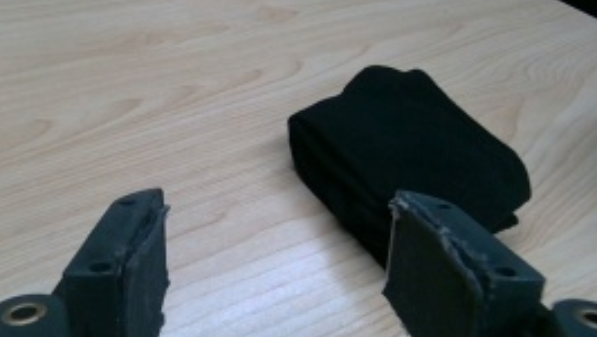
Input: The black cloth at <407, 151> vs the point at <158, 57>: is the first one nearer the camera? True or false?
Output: True
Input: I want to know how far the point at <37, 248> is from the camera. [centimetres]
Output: 18.1 centimetres
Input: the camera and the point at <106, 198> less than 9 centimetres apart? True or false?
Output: False
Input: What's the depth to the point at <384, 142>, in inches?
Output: 9.1 inches
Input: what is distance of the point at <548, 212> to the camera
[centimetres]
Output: 27.4 centimetres
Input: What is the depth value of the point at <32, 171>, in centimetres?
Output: 20.9 centimetres
